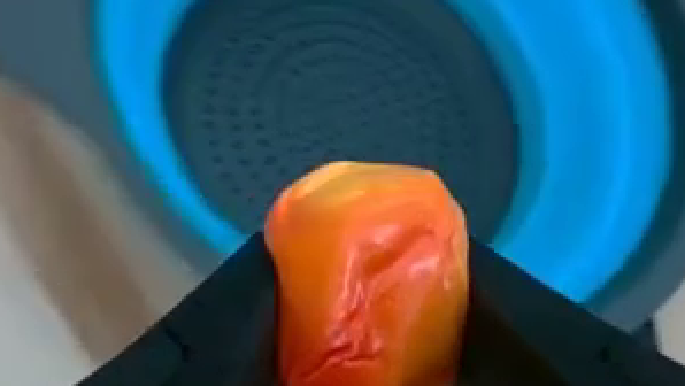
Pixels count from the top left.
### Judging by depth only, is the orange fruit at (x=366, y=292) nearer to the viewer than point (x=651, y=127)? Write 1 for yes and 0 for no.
1

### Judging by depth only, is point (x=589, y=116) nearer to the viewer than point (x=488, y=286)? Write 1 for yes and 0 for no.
0

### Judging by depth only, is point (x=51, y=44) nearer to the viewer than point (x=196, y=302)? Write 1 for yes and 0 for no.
0

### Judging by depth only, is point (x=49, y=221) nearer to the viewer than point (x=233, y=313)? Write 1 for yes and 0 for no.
0

